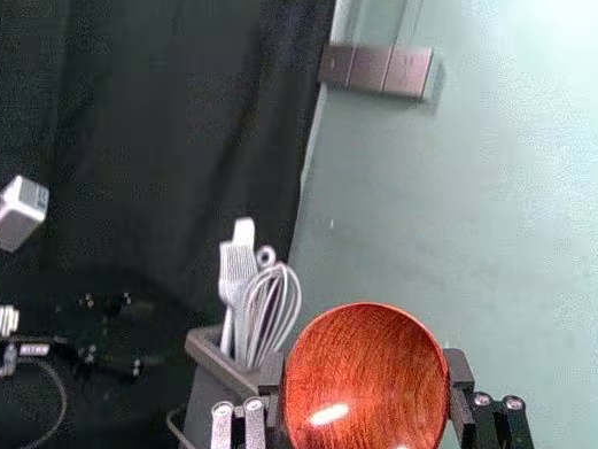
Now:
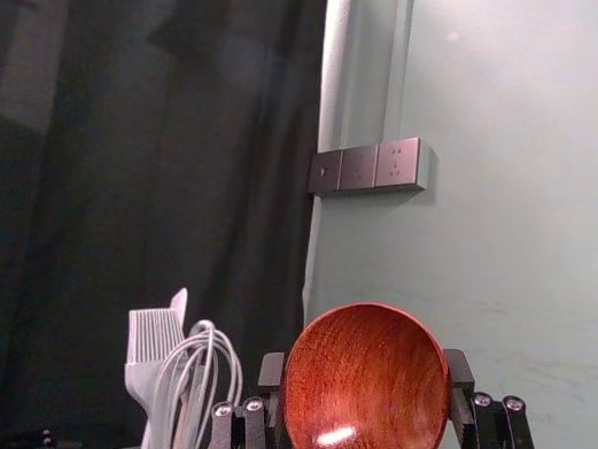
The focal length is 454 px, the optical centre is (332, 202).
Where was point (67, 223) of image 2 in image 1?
[91, 94]
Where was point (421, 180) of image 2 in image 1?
[427, 93]
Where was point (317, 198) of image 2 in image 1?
[323, 86]
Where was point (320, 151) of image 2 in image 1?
[333, 40]
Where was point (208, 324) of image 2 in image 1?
[271, 253]
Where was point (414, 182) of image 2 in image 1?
[420, 94]
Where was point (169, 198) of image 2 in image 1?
[186, 76]
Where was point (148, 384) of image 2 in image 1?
[235, 295]
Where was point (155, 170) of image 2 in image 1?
[173, 47]
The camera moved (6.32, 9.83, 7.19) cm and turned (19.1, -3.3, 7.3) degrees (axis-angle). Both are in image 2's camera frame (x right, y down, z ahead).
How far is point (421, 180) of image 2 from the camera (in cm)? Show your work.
Same point in image 1: (427, 93)
Lens distortion: small
Corrected for the turn = (427, 93) rotated by (-19.1, 3.3, -7.3) degrees = (447, 233)
Shift in y = 233 - 180 = 53 px
Pixels from centre = 233 - 202 = 31 px
Depth = (focal length · move down - pixels from centre · move ahead) / shift = (454 · 9.83 - 31 · 7.19) / 53 = (4462.82 - 222.89) / 53 = 4239.93 / 53 = 80.0 cm
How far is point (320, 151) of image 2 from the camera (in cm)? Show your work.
Same point in image 1: (333, 40)
Lens distortion: small
Corrected for the turn = (333, 40) rotated by (-19.1, 3.3, -7.3) degrees = (348, 197)
Shift in y = 197 - 151 = 46 px
Pixels from centre = 197 - 202 = -5 px
Depth = (focal length · move down - pixels from centre · move ahead) / shift = (454 · 9.83 - (-5) · 7.19) / 46 = (4462.82 - (-35.95)) / 46 = 4498.77 / 46 = 97.8 cm
